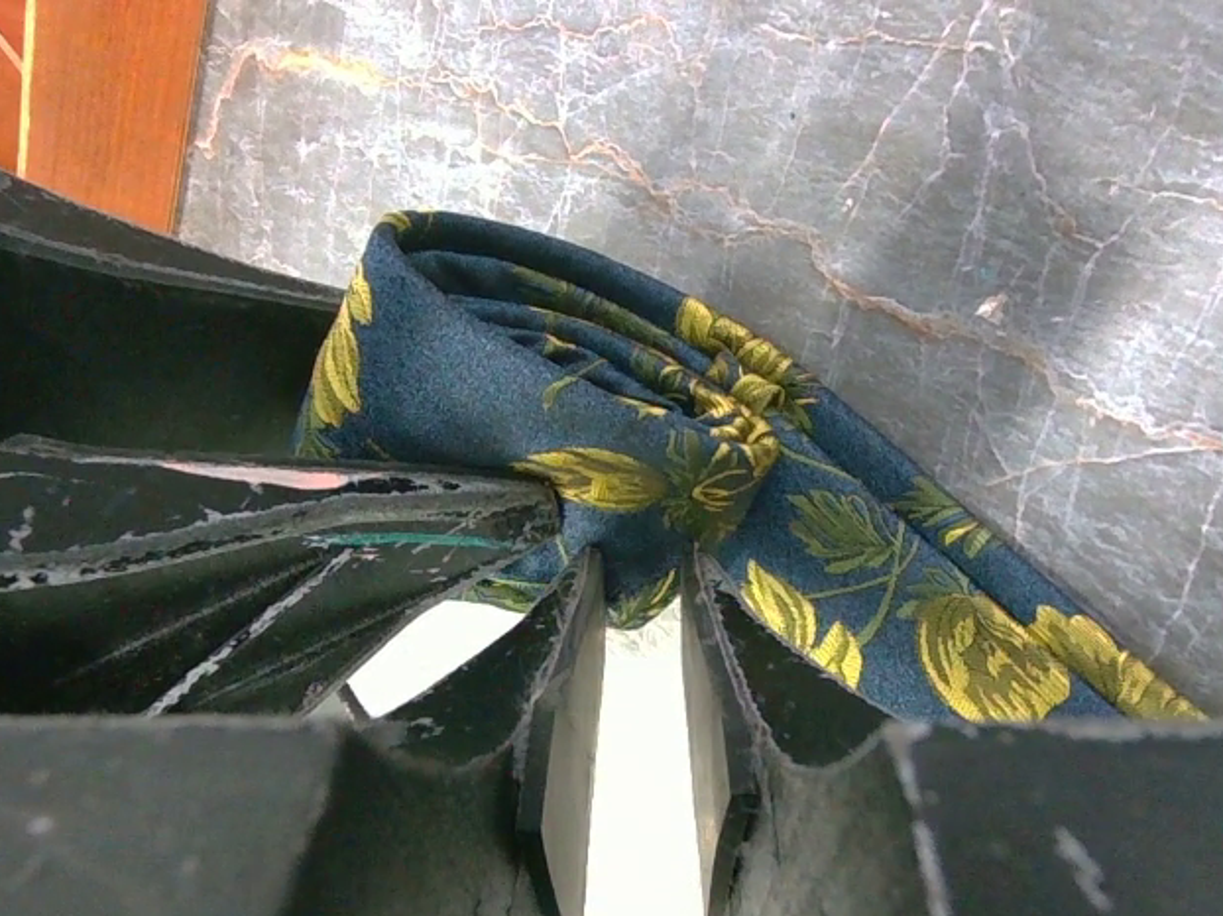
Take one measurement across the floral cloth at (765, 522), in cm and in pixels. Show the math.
Real size ≈ 13.6 cm
Edge pixels: (329, 337), (1185, 700)
Apparent size = √((1185 − 329)² + (700 − 337)²) = 930 px
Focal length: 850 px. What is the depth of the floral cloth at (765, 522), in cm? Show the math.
Distance from the camera = focal length × real size ÷ apparent size = 850 × 13.6 ÷ 930 = 12.4 cm
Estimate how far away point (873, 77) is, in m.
0.140
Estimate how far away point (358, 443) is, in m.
0.127
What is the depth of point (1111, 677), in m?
0.125
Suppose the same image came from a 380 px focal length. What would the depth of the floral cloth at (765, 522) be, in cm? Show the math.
Distance from the camera = focal length × real size ÷ apparent size = 380 × 13.6 ÷ 930 = 5.6 cm
